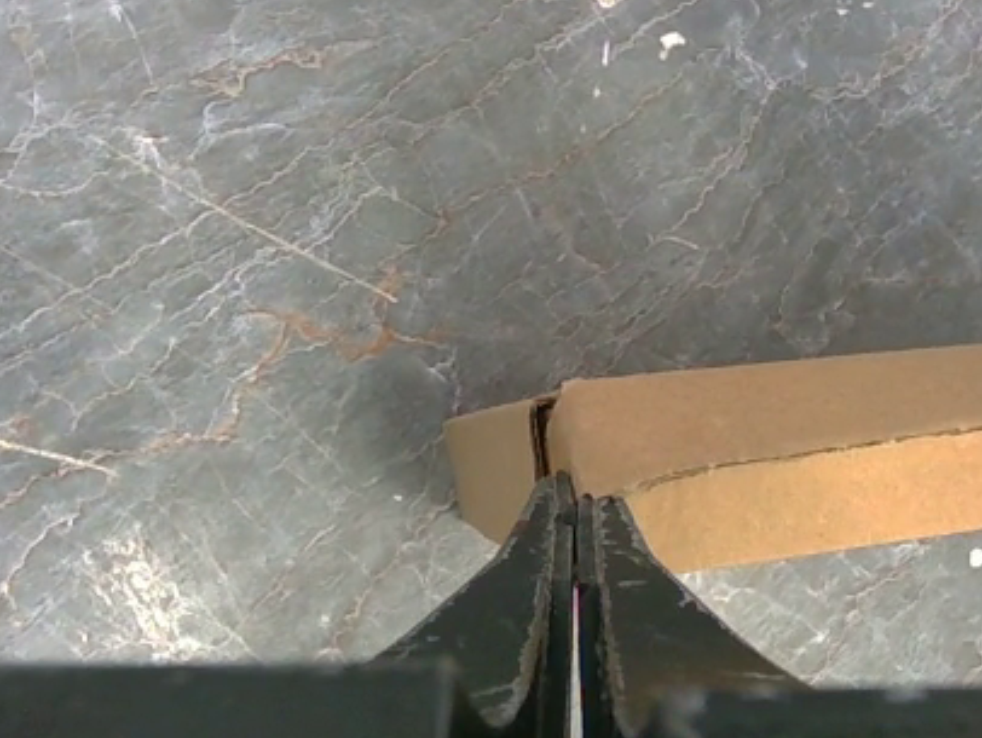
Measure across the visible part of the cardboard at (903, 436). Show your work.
Actual span ≈ 3.2 cm
Edge pixels: (896, 354), (912, 535)
Span in the image = √((912 - 896)² + (535 - 354)²) = 182 px
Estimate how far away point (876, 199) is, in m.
0.321
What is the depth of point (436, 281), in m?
0.279
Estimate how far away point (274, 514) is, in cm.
26.4
